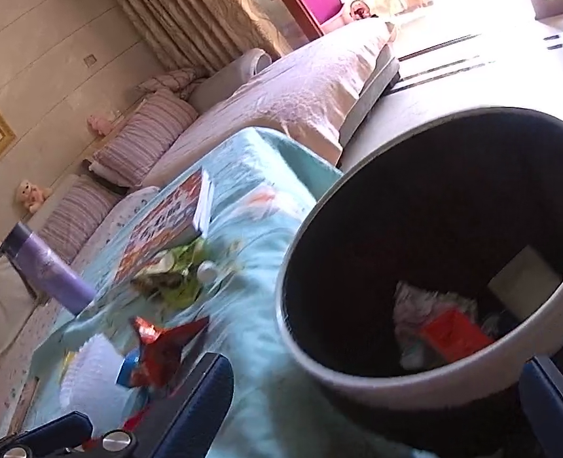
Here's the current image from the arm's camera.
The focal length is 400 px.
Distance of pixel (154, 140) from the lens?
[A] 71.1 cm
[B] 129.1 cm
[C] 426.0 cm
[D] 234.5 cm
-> [D]
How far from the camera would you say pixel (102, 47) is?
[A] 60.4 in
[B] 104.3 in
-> [B]
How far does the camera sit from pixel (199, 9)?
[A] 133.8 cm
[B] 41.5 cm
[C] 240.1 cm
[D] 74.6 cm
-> [C]
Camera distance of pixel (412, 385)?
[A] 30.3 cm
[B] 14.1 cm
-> [B]
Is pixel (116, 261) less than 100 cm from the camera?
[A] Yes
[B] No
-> [A]
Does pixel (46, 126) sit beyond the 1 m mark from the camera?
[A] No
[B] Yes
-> [B]
